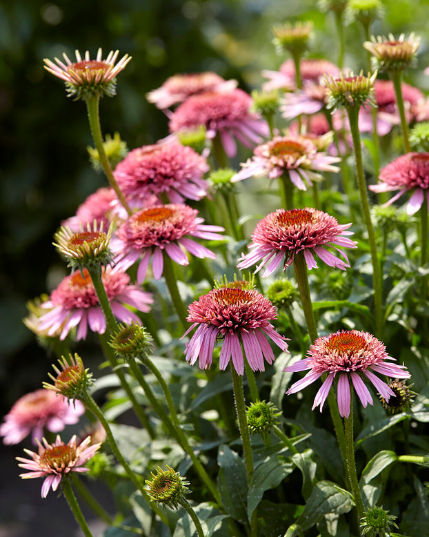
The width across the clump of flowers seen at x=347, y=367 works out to 80 millimetres.
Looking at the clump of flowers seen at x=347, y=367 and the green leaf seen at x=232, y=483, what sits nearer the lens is the clump of flowers.
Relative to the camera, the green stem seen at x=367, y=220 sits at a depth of 744 millimetres.
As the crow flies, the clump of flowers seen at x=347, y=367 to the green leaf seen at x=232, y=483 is 166 millimetres.
